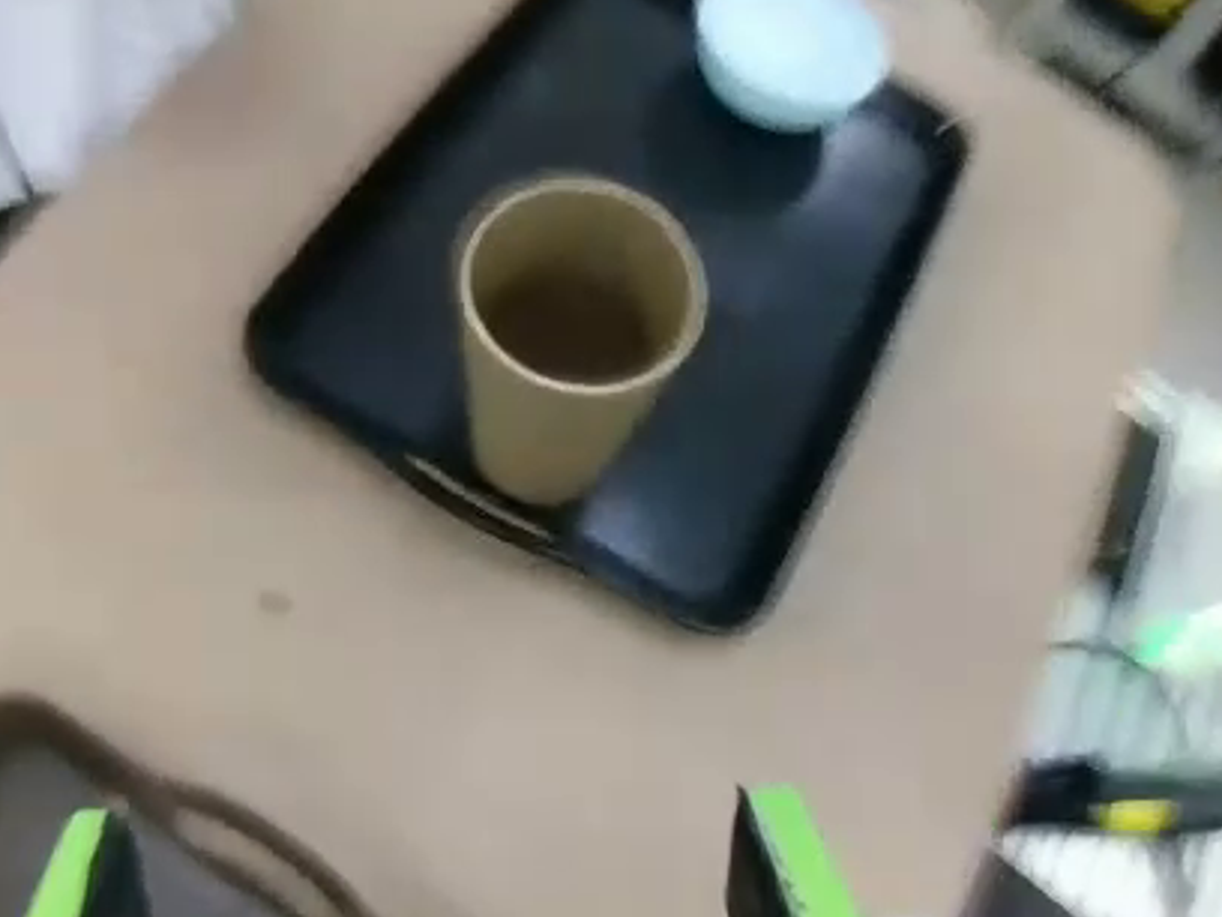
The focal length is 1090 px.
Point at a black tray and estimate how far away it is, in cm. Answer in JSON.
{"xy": [813, 226], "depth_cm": 60.5}
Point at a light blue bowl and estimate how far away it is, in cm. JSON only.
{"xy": [792, 52], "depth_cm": 58.8}
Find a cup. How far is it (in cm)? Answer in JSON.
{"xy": [579, 277], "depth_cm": 44.6}
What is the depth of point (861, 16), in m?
0.605
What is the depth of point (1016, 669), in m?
0.524
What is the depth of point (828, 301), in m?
0.587
